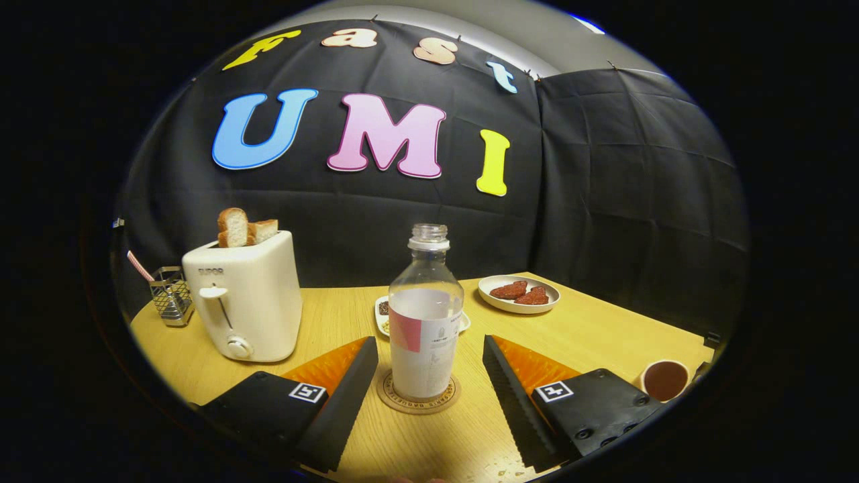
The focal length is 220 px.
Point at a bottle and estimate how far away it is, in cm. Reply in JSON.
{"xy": [424, 315], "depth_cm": 14.4}
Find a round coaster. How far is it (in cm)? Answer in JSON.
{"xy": [419, 407], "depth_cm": 15.5}
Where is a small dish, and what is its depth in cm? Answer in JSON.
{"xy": [382, 318], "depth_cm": 34.5}
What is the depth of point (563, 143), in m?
0.875
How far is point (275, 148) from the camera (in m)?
0.379
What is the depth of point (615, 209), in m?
0.723
